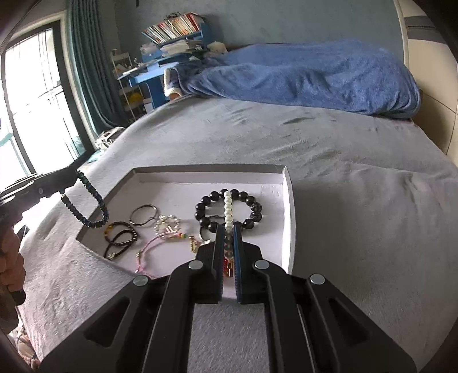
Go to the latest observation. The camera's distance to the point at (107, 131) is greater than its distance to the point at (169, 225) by 129.3 cm.
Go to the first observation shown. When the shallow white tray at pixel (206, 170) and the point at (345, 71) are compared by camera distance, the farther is the point at (345, 71).
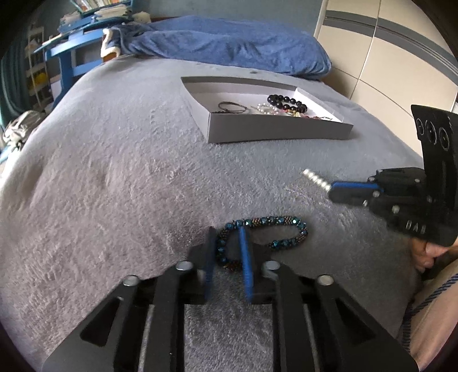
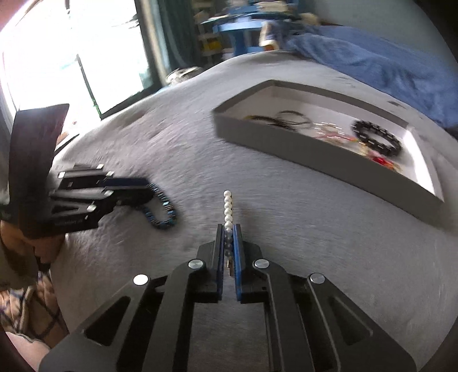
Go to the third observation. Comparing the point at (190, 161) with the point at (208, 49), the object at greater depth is the point at (208, 49).
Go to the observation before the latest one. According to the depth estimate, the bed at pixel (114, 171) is 14.3 cm from the camera.
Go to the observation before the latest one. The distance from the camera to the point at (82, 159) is 14.3 cm.
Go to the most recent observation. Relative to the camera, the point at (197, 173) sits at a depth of 18.2 cm.
